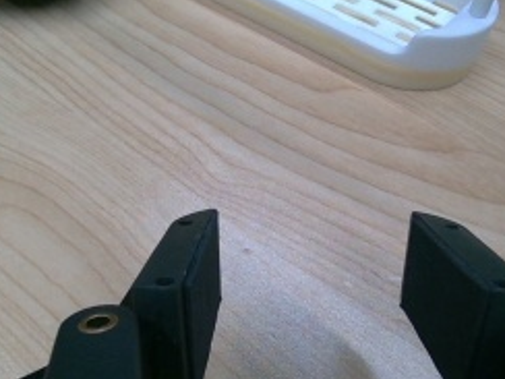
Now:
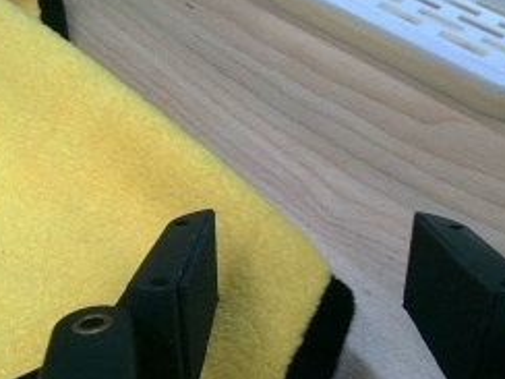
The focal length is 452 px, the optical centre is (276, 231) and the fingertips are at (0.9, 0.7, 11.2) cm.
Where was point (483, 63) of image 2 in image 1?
[374, 32]
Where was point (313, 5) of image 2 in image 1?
out of view
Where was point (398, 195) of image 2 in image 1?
[284, 160]
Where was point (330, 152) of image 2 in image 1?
[221, 121]
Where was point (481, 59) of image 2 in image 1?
[372, 29]
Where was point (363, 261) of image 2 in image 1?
[244, 223]
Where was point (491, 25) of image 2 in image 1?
out of view
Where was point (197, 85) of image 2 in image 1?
[93, 62]
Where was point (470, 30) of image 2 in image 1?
[365, 2]
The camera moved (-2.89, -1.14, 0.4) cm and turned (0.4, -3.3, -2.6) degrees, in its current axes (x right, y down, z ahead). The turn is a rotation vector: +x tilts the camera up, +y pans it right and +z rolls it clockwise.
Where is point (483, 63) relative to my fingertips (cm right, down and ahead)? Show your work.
Same point in image 1: (374, 32)
Lens distortion: small
Without the rotation = (374, 32) rotated by (-0.4, 3.3, 2.6) degrees = (410, 38)
Parallax in x = 410 - 483 = -73 px
Pixels from centre = 410 - 276 = 134 px
Depth = (focal length * move right - pixels from centre * move ahead) / parallax = (452 * (-2.89) - 134 * 0.4) / (-73) = (-1306.28 - 53.6) / (-73) = -1359.88 / (-73) = 18.6 cm
Right of the camera = (x - centre x) * depth / focal length = (483 - 276) * 18.6 / 452 = 8.5 cm
Down from the camera = (y - centre y) * depth / focal length = (63 - 231) * 18.6 / 452 = -6.9 cm
From the fingertips = (right, down, depth) - fingertips = (8.5, -6.9, 18.6) - (0.9, 0.7, 11.2) = (7.6, -7.6, 7.4) cm
Between the fingers? no
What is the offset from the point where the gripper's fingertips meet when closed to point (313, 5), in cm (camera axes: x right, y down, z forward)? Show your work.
Same point in image 1: out of view, so can't triangulate
Depth ~ 20.5 cm
Right of the camera = (x - centre x) * depth / focal length = (313 - 276) * 20.5 / 452 = 1.7 cm
Down from the camera = (y - centre y) * depth / focal length = (5 - 231) * 20.5 / 452 = -10.2 cm
From the fingertips = (right, down, depth) - fingertips = (1.7, -10.2, 20.5) - (0.9, 0.7, 11.2) = (0.8, -10.9, 9.3) cm
Between the fingers? no
